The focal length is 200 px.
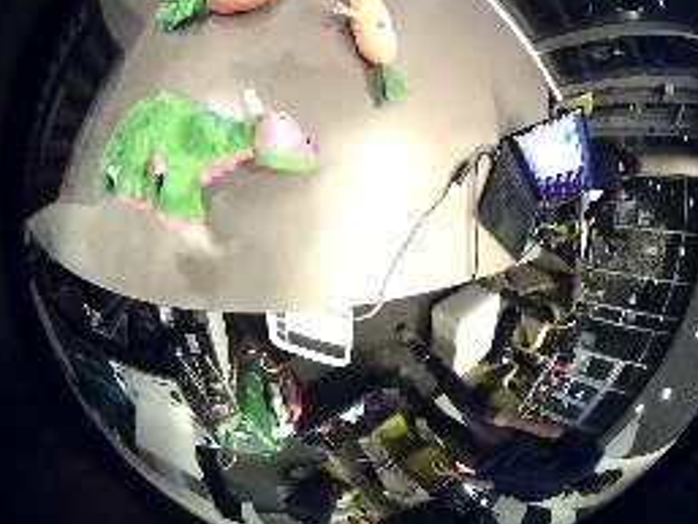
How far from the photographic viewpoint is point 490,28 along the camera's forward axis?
23.5 cm

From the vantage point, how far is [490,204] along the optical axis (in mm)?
400

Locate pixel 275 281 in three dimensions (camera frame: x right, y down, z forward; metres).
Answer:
(-0.100, 0.029, 0.284)

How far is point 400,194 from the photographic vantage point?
12.33 inches

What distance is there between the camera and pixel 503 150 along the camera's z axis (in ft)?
1.204

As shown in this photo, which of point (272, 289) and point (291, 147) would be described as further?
point (272, 289)

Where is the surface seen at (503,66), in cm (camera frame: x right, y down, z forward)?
(46.2, -57.1, 30.1)

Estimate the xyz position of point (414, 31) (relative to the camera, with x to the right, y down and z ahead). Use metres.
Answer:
(0.103, -0.425, 0.203)

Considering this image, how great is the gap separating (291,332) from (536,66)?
5.730ft

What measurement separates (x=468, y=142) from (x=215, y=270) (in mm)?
513

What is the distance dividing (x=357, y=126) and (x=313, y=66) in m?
0.109

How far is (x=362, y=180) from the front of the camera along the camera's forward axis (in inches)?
11.05

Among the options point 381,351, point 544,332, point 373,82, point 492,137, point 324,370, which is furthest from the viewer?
point 544,332

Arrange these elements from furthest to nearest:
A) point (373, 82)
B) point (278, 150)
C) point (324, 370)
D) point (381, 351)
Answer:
1. point (381, 351)
2. point (324, 370)
3. point (373, 82)
4. point (278, 150)

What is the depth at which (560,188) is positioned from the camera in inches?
16.46

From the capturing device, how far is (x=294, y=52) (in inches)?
7.00

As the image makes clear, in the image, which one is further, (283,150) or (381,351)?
(381,351)

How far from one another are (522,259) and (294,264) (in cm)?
78.2

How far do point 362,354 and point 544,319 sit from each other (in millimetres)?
1388

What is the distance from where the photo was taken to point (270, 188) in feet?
0.791

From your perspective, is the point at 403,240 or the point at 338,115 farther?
the point at 403,240

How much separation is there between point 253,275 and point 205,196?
0.115 metres

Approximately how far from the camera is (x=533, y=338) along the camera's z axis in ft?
7.045
